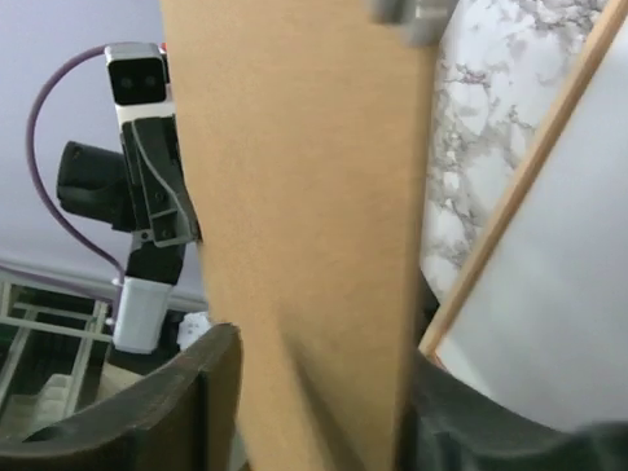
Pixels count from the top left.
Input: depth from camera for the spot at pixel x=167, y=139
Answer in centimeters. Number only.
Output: 39.6
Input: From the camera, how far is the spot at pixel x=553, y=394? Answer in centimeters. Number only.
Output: 40.2
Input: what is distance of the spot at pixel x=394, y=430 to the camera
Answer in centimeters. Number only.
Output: 8.0
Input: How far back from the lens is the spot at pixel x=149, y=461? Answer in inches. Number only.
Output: 2.5
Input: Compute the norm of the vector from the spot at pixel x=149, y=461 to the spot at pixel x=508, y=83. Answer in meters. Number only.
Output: 0.591
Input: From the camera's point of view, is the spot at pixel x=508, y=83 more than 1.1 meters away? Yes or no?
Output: no
